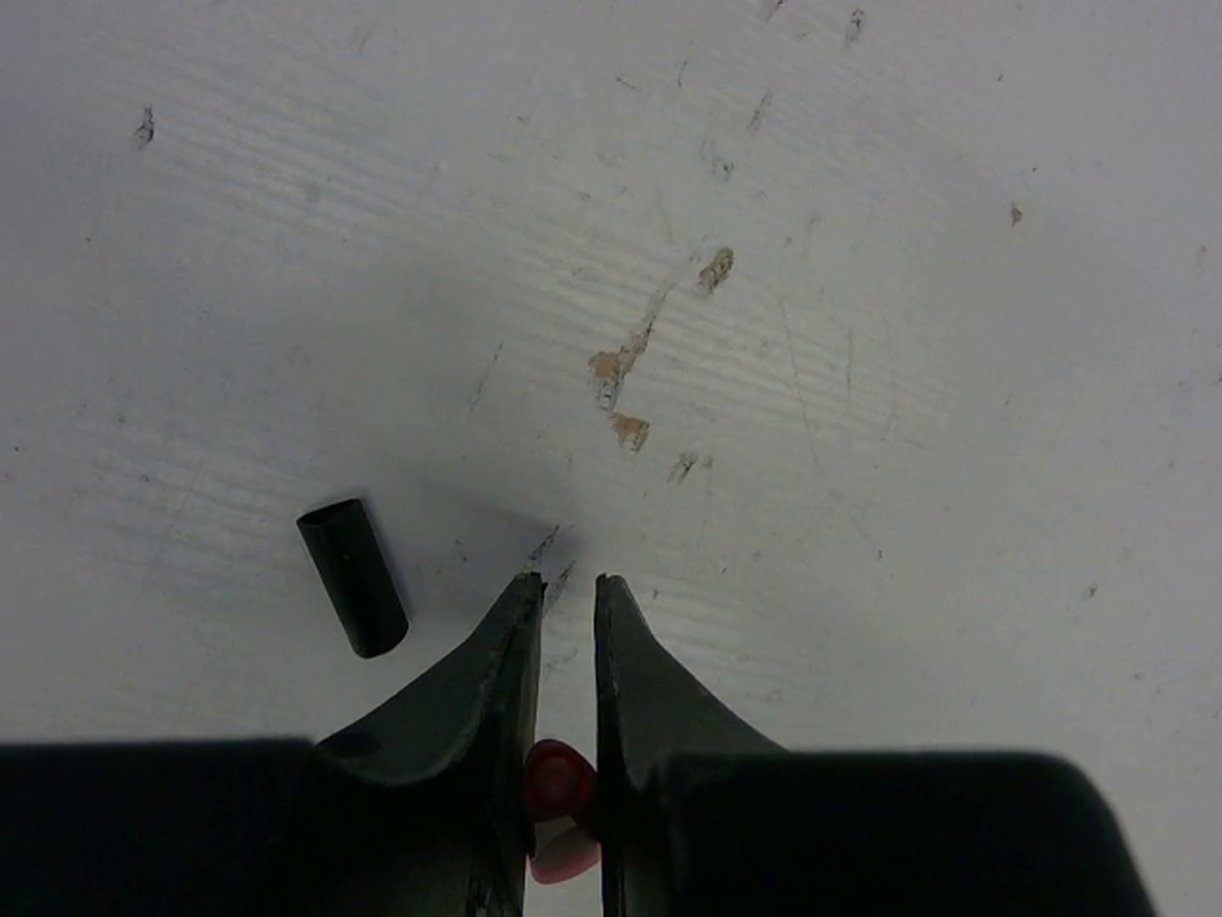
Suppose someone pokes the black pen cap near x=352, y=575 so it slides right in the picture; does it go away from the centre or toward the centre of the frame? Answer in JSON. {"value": "toward the centre"}
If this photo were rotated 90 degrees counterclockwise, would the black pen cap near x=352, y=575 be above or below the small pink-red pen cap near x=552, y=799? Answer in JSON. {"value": "below"}
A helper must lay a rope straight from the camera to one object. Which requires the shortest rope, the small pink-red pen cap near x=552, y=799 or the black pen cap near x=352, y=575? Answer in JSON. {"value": "the small pink-red pen cap"}
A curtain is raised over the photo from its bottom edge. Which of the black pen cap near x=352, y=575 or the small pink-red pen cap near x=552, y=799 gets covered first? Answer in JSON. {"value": "the small pink-red pen cap"}
